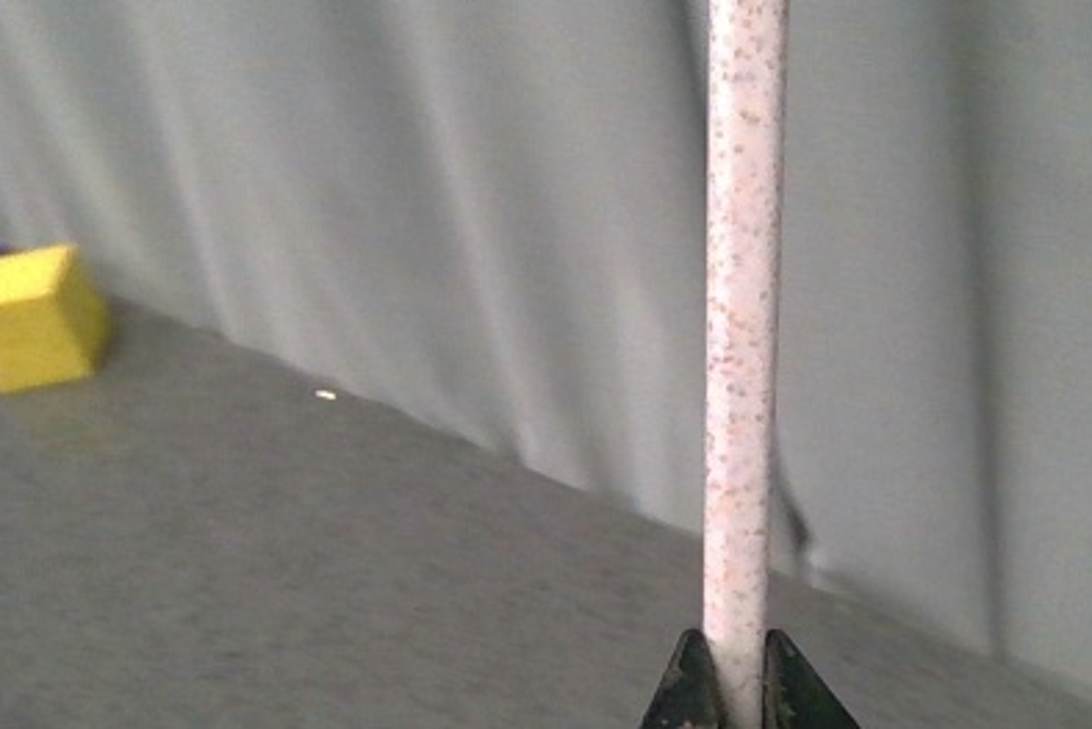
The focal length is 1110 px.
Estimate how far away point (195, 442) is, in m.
0.607
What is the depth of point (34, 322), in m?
0.647
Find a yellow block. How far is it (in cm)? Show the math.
Pixel: (31, 311)
Edge pixels: (18, 252), (44, 383)
Size in the image = √((44 - 18)² + (383 - 252)²) = 134 px
Physical size ≈ 8.2 cm
Depth = focal length · physical size / size in the image = 1110 · 8.2 / 134 = 67.9 cm
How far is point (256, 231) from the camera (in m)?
0.593
